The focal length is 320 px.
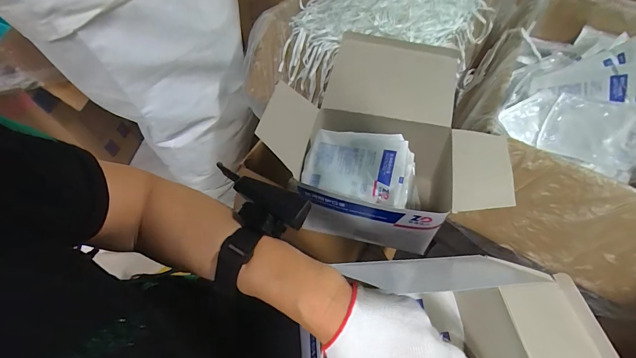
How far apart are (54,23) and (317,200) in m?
0.617

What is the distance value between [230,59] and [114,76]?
11.25 inches

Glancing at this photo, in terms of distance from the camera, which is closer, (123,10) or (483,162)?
(483,162)

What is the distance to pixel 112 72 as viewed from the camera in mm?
732

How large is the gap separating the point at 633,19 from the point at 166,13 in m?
1.128

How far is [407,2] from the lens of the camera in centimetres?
70.0

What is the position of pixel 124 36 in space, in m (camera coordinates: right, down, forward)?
(-0.422, -0.312, 0.708)

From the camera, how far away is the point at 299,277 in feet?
0.886

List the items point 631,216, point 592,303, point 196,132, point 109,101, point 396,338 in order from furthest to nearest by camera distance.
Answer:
point 196,132
point 109,101
point 592,303
point 631,216
point 396,338

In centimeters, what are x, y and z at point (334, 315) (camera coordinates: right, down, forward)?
(1.4, 11.3, 26.8)

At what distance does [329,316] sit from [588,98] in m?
0.718

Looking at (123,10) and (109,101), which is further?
(109,101)

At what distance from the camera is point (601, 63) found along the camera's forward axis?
2.160 feet

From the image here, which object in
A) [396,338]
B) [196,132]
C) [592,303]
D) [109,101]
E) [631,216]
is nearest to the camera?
[396,338]

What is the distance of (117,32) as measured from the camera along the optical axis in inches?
27.34

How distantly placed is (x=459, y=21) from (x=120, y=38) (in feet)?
2.539

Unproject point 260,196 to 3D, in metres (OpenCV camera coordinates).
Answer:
(-0.053, 0.016, 0.295)

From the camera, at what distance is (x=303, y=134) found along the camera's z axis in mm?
656

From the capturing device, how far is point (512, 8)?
0.987 metres

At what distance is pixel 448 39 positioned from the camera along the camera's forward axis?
76.8cm

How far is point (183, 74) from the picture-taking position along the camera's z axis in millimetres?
829

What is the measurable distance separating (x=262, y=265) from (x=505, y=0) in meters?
1.055

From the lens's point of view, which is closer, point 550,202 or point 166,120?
point 550,202
